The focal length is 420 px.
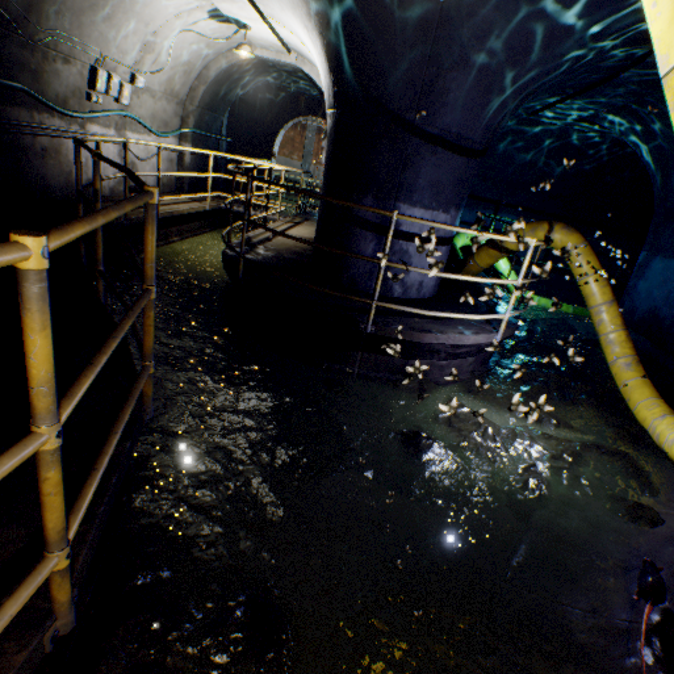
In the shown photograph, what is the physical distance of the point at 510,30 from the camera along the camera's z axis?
448 centimetres

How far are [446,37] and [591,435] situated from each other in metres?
4.89

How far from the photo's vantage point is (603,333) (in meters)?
6.17

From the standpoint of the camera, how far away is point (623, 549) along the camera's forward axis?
3235mm

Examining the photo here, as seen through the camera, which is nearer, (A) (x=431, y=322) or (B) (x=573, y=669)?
(B) (x=573, y=669)

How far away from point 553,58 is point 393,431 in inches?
190

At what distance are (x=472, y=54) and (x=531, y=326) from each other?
582 centimetres

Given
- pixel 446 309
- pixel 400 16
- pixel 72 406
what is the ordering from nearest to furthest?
pixel 72 406 → pixel 400 16 → pixel 446 309

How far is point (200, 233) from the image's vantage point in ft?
36.4

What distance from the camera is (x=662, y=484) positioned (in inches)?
167

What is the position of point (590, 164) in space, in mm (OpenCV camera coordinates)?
(7463, -5021, 12100)

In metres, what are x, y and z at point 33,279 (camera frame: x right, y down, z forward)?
(-0.69, -0.13, 1.01)

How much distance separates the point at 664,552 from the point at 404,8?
561 cm

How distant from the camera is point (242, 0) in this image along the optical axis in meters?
7.46

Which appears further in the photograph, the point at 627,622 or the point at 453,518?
the point at 453,518

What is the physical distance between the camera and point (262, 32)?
9099 millimetres

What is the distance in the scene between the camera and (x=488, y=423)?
4434 millimetres

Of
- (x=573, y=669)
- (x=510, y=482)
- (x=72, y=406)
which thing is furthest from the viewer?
(x=510, y=482)

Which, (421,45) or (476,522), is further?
(421,45)

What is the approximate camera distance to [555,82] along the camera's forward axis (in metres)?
6.32

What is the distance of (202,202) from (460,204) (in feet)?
24.3

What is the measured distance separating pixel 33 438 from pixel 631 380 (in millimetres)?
6719

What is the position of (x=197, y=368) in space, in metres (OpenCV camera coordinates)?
(-1.66, 0.39, 5.15)
